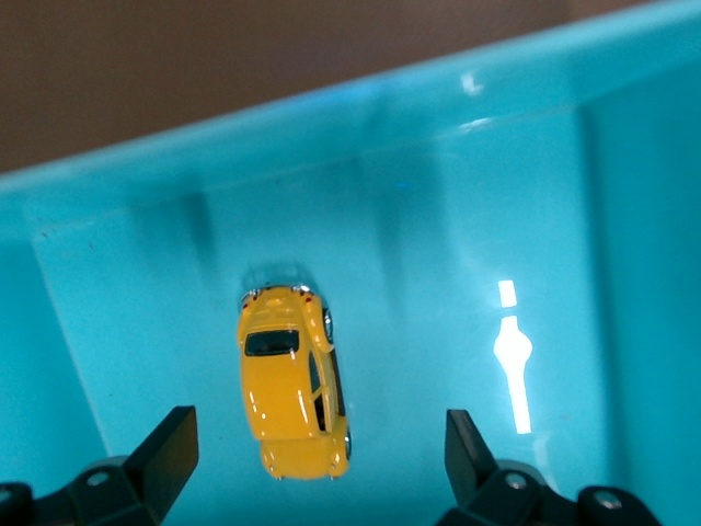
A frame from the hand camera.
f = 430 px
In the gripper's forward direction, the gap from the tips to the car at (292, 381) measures 3 centimetres.
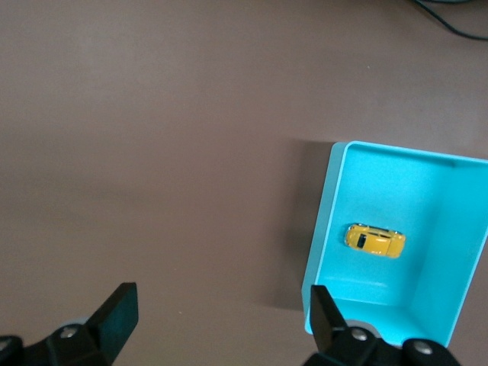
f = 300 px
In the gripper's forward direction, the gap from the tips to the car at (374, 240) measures 34 centimetres.
